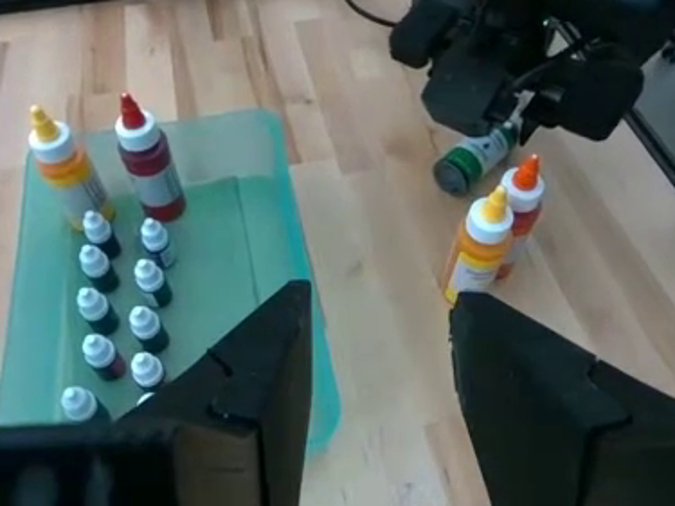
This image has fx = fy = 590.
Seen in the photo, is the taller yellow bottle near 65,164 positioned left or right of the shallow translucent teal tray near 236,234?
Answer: Left.
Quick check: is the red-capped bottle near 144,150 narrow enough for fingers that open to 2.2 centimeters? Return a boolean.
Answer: False
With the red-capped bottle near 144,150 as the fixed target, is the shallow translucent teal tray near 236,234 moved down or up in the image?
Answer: Up.
